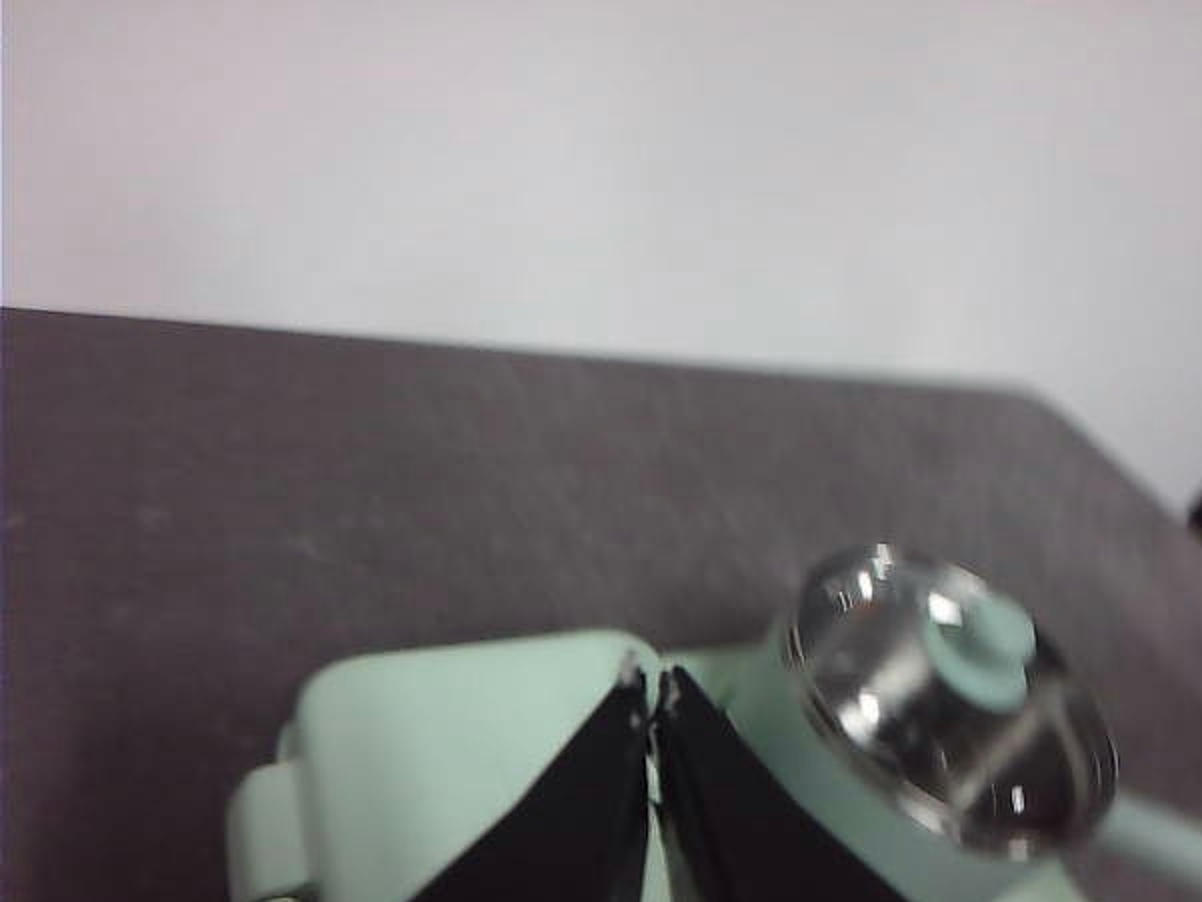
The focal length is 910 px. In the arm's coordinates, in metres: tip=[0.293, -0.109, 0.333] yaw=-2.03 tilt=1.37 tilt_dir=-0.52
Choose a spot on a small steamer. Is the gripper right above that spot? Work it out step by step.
Small steamer: at (941, 769)
Spot straight below the gripper: below the picture
Gap right in the picture ≈ 0.220 m
Gap up in the picture ≈ 0.224 m
Picture right, in the arm's axes = (cos(yaw), sin(yaw)) = (cos(-2.03), sin(-2.03)) = (-0.443, -0.896)
Picture up, in the arm's axes = (-sin(yaw), cos(yaw)) = (0.896, -0.443)
Move = gap right * picture right + gap up * picture up = 0.220 * (-0.443, -0.896) + 0.224 * (0.896, -0.443) = (0.103, -0.296) m
New position = tip + move = (0.293, -0.109) + (0.103, -0.296) = (0.396, -0.405) m
Distance to move = sqrt(0.103^2 + (-0.296)^2) = 0.313 m
Lined up (within 0.02 m)? 0.313 >= 0.02, so no
